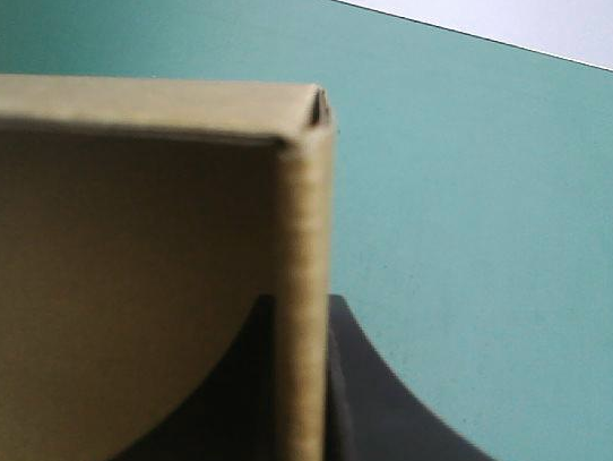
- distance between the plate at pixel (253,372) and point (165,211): Not found
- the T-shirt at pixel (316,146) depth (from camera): Not visible
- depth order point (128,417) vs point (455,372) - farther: Point (455,372)
